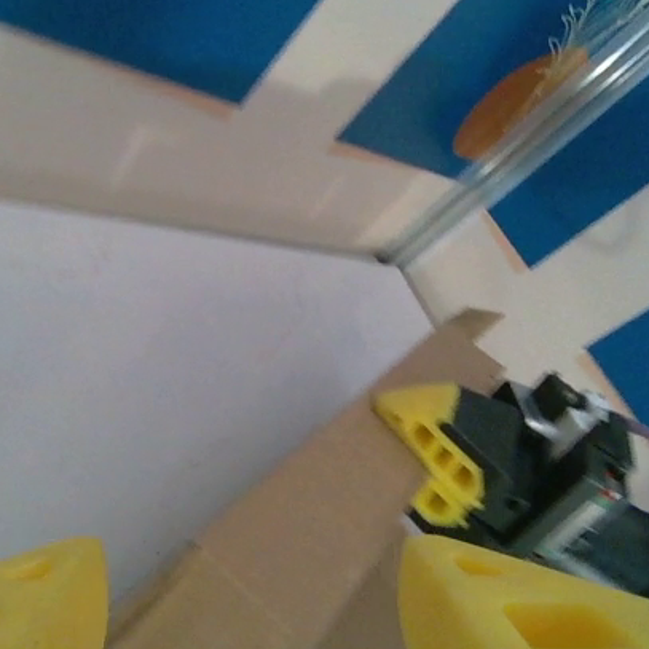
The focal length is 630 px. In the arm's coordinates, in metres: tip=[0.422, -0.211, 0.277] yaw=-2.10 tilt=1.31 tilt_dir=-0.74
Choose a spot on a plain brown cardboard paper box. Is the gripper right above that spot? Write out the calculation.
Plain brown cardboard paper box: pixel (271, 622)
Going straight down, the gripper lands: below the image
Gap right in the image ~ 0.068 m
Gap up in the image ~ 0.032 m
Image right, in the arm's axes = (cos(yaw), sin(yaw)) = (cos(-2.10), sin(-2.10)) = (-0.505, -0.863)
Image up, in the arm's axes = (-sin(yaw), cos(yaw)) = (0.863, -0.505)
Move = gap right * image right + gap up * image up = 0.068 * (-0.505, -0.863) + 0.032 * (0.863, -0.505) = (-0.007, -0.075) m
Target = tip + move = (0.422, -0.211) + (-0.007, -0.075) = (0.415, -0.286) m
Distance to move = sqrt((-0.007)**2 + (-0.075)**2) = 0.075 m
Lined up (within 0.02 m)? 0.075 >= 0.02, so no
